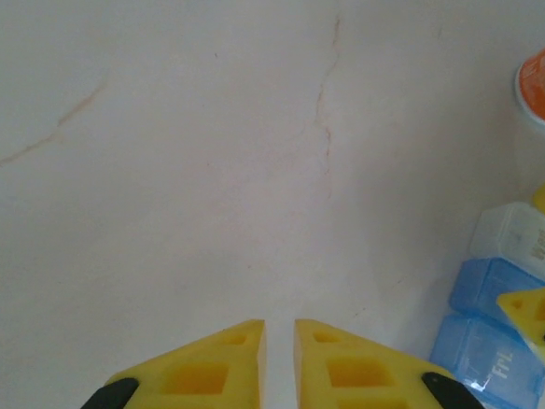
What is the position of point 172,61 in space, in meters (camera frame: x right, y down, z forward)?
(-0.048, -0.068, 0.173)

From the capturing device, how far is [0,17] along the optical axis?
0.163 metres

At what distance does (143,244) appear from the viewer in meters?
0.156

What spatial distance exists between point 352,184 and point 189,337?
0.101 metres

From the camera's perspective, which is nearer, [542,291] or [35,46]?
[542,291]

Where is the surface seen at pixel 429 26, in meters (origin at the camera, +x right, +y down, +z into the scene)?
(0.088, -0.099, 0.202)

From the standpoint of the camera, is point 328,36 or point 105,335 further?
point 328,36

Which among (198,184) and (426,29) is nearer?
(198,184)

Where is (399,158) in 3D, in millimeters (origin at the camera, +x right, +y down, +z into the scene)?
(64, -23, 184)

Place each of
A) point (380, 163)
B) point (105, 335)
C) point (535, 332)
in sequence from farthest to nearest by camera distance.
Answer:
point (380, 163) → point (105, 335) → point (535, 332)

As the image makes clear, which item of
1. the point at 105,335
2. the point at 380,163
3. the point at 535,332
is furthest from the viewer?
the point at 380,163

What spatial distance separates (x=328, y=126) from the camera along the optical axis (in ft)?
0.592

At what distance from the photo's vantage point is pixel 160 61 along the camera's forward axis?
0.172 metres

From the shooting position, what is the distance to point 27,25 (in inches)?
6.47

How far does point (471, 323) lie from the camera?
6.11 inches

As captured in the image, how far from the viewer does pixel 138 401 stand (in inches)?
2.25

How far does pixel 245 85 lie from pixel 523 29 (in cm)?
17.1

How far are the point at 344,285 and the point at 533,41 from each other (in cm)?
18.5

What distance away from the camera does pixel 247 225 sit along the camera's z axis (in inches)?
6.49

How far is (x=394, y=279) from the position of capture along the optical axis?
0.564ft

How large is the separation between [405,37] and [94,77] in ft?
0.526

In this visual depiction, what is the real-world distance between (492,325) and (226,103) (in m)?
0.153

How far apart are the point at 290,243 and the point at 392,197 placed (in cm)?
5.6
